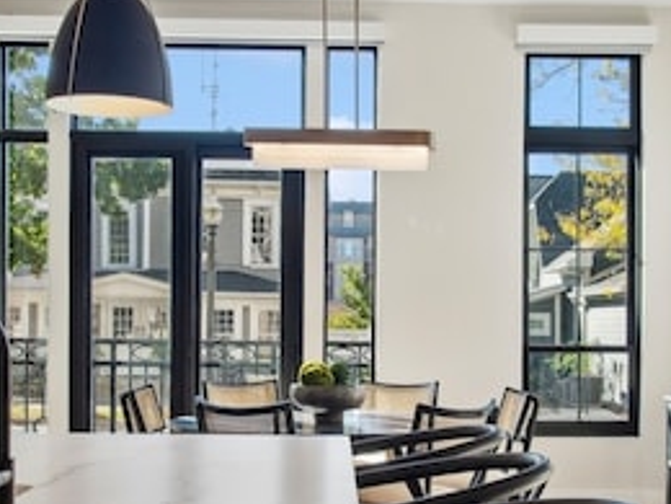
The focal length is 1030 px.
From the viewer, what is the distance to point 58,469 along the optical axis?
2015 mm

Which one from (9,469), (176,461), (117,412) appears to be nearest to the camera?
(9,469)

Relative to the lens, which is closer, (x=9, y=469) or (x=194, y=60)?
(x=9, y=469)

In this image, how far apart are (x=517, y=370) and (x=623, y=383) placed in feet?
2.17

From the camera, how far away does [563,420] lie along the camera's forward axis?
239 inches

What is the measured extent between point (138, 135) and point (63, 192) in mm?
544

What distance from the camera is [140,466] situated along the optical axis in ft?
6.74

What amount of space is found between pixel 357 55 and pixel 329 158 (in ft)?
3.79

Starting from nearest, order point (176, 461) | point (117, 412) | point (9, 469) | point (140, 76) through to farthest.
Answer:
point (9, 469) → point (176, 461) → point (140, 76) → point (117, 412)

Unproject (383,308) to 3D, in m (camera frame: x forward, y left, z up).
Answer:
(6.01, -0.28, -0.33)

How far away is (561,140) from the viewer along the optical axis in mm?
6191

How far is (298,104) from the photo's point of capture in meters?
6.21

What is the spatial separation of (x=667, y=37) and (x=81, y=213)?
11.8 feet

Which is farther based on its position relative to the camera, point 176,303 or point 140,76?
point 176,303

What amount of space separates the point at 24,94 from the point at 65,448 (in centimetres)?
428

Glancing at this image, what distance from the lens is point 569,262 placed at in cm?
620

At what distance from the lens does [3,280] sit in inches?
240

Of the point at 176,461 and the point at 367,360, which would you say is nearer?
the point at 176,461

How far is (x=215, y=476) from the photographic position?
192 cm

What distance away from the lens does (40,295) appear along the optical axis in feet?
19.9

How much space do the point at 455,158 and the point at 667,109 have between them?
128 cm

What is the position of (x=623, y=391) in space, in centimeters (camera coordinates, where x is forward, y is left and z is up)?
(612, -172, -84)

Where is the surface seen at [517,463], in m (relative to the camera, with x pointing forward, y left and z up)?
(2.12, -0.38, -0.44)
